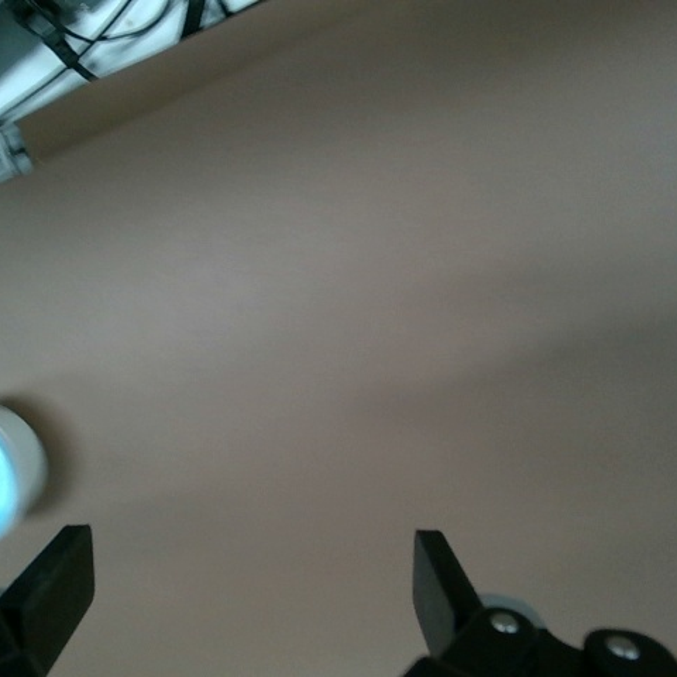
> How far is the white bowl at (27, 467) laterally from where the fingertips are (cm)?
Roughly 21.9 cm left for the white bowl at (27, 467).
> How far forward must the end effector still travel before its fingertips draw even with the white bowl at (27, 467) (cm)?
30.3 cm forward.
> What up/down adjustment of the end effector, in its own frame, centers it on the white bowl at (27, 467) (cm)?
The up/down move of the end effector in its own frame that lines it up with the white bowl at (27, 467) is 8.6 cm down.
